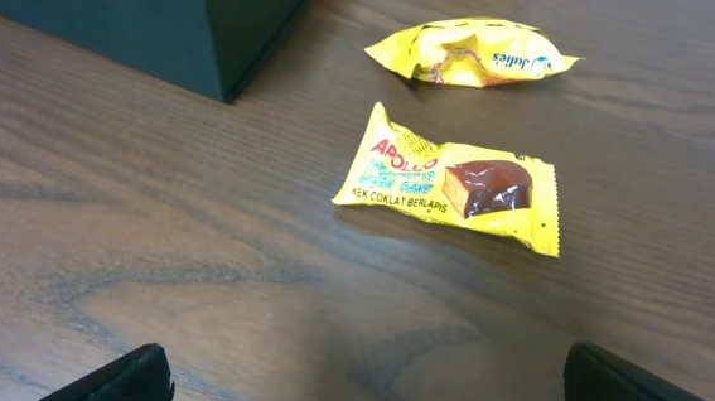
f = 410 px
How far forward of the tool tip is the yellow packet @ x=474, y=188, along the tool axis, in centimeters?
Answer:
11.3 cm.
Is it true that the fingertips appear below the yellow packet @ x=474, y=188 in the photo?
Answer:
Yes.
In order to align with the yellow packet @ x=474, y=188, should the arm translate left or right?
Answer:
Right.
